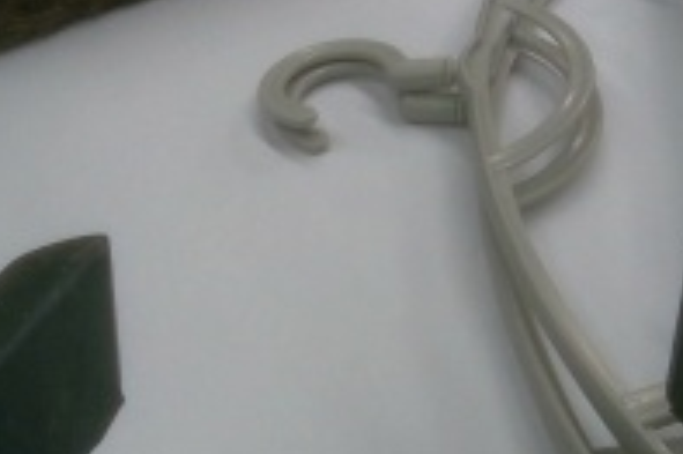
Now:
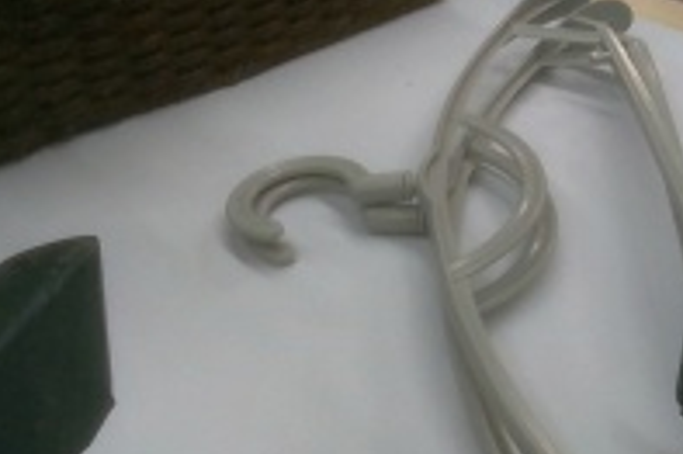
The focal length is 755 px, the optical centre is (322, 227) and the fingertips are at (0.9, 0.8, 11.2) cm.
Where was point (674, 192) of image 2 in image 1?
out of view
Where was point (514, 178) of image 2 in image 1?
[560, 68]
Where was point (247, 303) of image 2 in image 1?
[280, 192]
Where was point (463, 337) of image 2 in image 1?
[501, 233]
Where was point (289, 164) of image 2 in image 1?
[324, 47]
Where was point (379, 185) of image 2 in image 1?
[417, 71]
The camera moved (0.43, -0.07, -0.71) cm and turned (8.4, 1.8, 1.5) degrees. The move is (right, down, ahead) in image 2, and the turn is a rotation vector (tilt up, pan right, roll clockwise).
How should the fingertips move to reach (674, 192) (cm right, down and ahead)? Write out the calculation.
Same point in image 1: out of view, so can't triangulate
Estimated depth ~ 29.5 cm
Right of the camera = (x - centre x) * depth / focal length = (674 - 322) * 29.5 / 755 = 13.8 cm
Down from the camera = (y - centre y) * depth / focal length = (192 - 227) * 29.5 / 755 = -1.4 cm
From the fingertips = (right, down, depth) - fingertips = (13.8, -1.4, 29.5) - (0.9, 0.8, 11.2) = (12.9, -2.2, 18.3) cm
Between the fingers? no
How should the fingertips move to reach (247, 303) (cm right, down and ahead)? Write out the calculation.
Same point in image 1: (280, 192)
Lens distortion: small
Without the rotation = (280, 192) rotated by (-8.4, -1.8, -1.5) degrees = (256, 304)
Disparity in x = 256 - 247 = 9 px, too small to triangulate
Estimated depth ~ 29.6 cm
Right of the camera = (x - centre x) * depth / focal length = (247 - 322) * 29.6 / 755 = -2.9 cm
Down from the camera = (y - centre y) * depth / focal length = (303 - 227) * 29.6 / 755 = 3.0 cm
From the fingertips = (right, down, depth) - fingertips = (-2.9, 3.0, 29.6) - (0.9, 0.8, 11.2) = (-3.8, 2.2, 18.4) cm
Between the fingers? no
